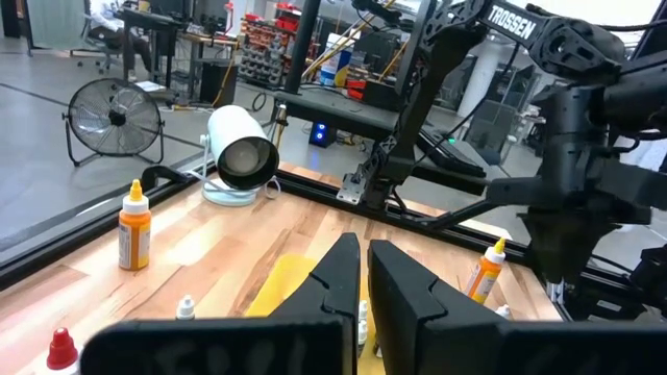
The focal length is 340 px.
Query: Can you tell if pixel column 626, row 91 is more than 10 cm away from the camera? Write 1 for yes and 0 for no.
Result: 1
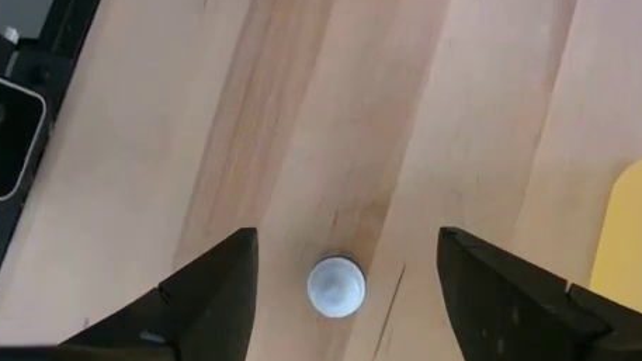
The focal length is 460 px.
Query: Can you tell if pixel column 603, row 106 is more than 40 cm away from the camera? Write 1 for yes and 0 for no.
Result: 0
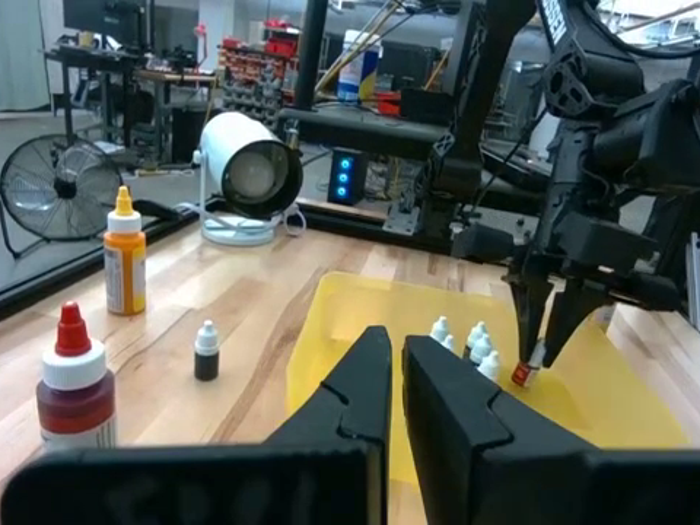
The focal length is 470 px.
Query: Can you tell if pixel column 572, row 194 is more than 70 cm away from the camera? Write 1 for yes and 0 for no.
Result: 0
